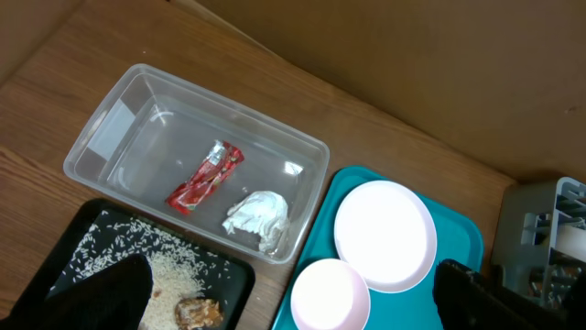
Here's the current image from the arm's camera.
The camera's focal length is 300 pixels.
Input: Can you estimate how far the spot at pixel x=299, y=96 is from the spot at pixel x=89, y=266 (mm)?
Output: 445 mm
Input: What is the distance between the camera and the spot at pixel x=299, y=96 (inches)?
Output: 22.8 in
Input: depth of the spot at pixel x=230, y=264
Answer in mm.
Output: 467 mm
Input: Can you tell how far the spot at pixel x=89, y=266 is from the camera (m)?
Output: 0.432 m
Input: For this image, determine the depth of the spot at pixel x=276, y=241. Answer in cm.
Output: 45.4 cm
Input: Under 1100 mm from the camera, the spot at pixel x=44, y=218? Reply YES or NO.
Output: YES
